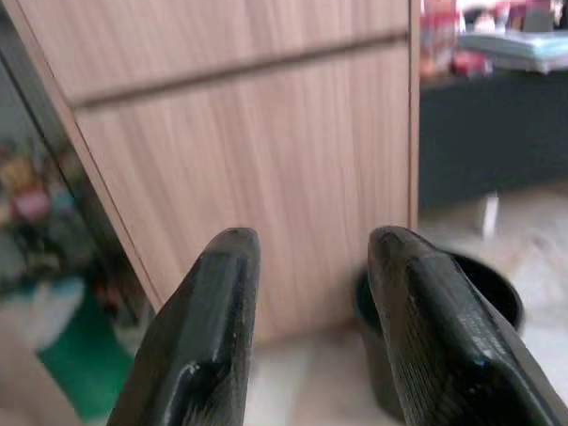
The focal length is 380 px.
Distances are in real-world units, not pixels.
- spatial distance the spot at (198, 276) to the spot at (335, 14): 61.0 cm
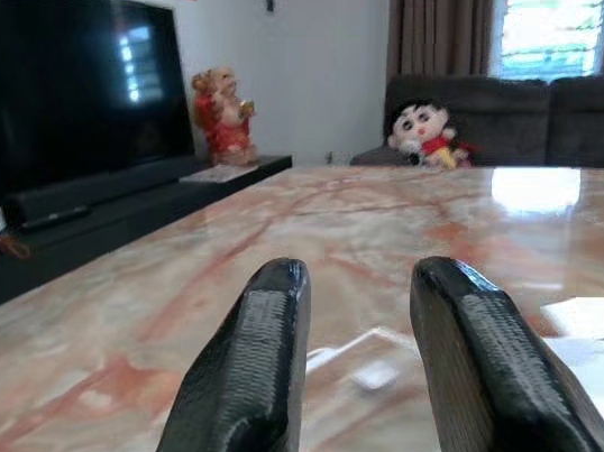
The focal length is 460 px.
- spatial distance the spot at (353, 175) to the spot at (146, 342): 57.8 cm
